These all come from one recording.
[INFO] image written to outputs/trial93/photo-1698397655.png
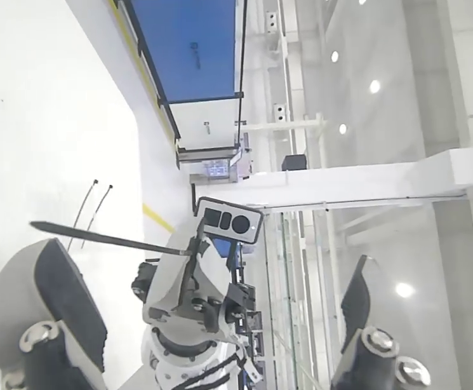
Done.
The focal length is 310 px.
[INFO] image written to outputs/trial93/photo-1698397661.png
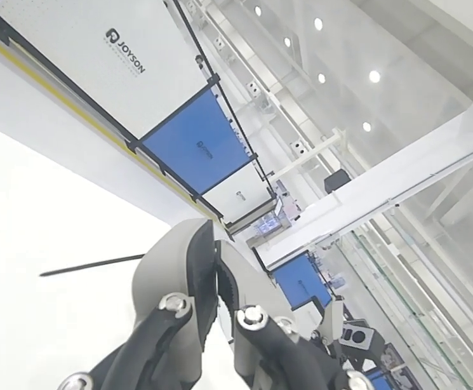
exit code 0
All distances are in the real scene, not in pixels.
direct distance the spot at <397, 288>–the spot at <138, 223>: 530 cm.
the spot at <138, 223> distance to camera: 62 cm.
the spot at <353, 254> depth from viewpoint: 513 cm.
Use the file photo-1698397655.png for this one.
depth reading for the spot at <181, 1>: 228 cm.
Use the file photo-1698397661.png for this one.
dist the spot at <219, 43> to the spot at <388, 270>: 498 cm.
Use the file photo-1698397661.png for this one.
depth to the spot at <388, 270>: 492 cm.
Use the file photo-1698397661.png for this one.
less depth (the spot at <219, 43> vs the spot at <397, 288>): The spot at <397, 288>.
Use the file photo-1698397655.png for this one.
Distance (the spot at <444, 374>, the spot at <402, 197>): 184 cm.
